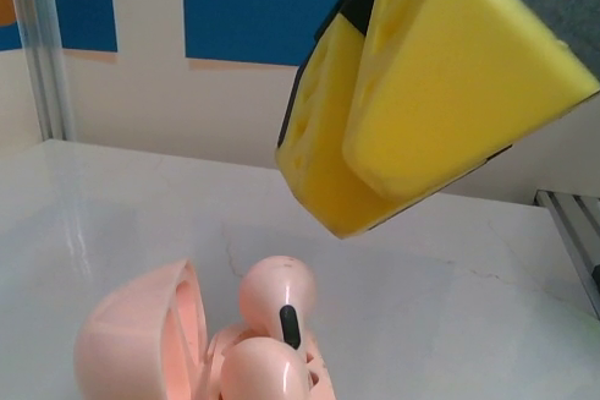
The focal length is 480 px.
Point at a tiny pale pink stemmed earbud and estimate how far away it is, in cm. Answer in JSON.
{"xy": [264, 384], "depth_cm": 6.5}
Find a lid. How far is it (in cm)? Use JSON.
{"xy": [142, 341], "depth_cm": 6.2}
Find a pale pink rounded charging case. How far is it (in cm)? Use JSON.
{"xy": [148, 371], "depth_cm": 6.1}
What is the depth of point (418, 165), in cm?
8.5
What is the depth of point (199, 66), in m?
0.68
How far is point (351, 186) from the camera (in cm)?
10.6
